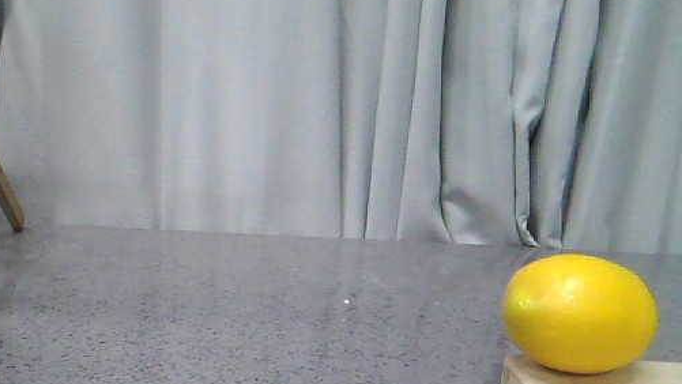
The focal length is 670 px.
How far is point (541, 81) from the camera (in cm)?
65.6
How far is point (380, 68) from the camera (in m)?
0.676
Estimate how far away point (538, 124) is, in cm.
67.9
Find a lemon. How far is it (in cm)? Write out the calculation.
Pixel: (580, 312)
Edges: (581, 255), (581, 372)
Size in pixels = 372 − 255 = 117 px
Real size ≈ 6.2 cm
Distance from the camera = focal length × real size / size in pixels = 670 × 6.2 / 117 = 35.5 cm
